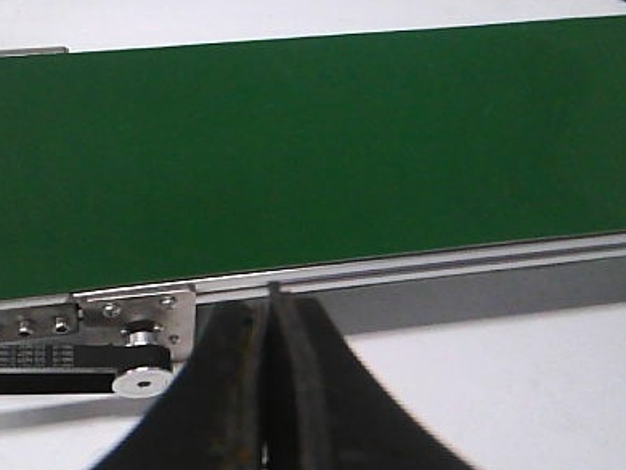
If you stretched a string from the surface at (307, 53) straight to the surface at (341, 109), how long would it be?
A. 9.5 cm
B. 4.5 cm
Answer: B
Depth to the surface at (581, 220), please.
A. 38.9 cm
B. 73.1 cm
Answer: A
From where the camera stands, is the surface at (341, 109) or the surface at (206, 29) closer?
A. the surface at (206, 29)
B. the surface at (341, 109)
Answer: B
